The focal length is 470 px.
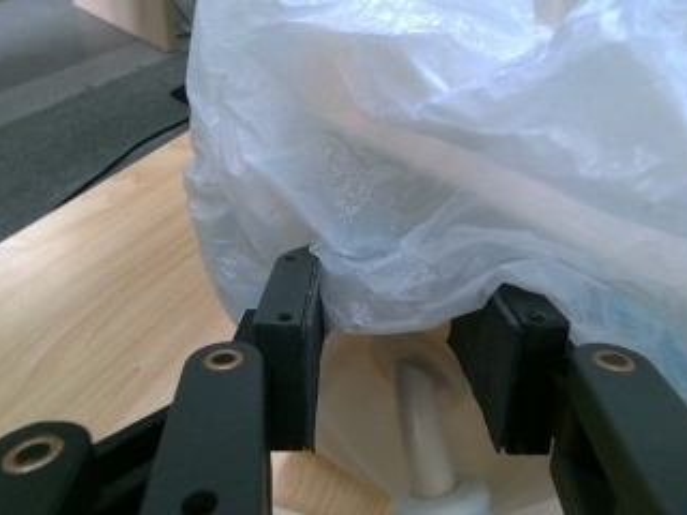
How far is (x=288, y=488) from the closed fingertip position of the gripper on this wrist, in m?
0.27

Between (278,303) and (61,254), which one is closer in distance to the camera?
(278,303)

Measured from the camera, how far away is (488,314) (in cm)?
8.7

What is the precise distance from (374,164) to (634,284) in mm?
56

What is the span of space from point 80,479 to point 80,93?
1.93 metres

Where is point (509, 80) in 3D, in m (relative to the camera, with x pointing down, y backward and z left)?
(-0.036, -0.094, -0.034)

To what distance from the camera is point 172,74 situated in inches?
71.60

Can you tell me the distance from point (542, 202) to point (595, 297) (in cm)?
2.0

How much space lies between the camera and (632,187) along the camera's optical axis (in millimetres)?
88

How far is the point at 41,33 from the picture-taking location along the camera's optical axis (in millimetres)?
1861

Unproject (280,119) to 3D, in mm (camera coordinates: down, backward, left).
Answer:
(-33, -112, 15)

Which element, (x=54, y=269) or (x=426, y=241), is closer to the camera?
(x=426, y=241)

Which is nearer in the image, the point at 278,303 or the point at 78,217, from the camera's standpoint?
the point at 278,303

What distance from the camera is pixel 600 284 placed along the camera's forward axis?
0.284ft

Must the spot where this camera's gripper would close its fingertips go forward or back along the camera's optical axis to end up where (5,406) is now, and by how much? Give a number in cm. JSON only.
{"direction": "forward", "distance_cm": 22.0}

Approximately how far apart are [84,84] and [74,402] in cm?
169.5

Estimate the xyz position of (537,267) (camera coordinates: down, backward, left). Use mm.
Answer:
(2, -88, -37)

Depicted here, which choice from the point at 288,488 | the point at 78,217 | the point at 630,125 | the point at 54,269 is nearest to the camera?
the point at 630,125

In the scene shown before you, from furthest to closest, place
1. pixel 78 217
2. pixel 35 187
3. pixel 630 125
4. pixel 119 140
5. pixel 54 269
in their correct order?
1. pixel 119 140
2. pixel 35 187
3. pixel 78 217
4. pixel 54 269
5. pixel 630 125

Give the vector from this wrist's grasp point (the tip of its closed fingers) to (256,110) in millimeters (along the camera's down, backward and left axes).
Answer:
(-44, -1, 32)

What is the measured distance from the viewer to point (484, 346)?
8.9 cm

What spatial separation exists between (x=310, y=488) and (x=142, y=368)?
0.16 meters

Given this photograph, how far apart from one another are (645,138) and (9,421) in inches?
15.88

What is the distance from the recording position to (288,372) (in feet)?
0.25

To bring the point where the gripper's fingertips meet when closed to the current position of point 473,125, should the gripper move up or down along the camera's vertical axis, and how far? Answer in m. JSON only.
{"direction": "up", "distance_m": 0.034}

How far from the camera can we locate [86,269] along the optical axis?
420 millimetres

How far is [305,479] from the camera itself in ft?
1.10
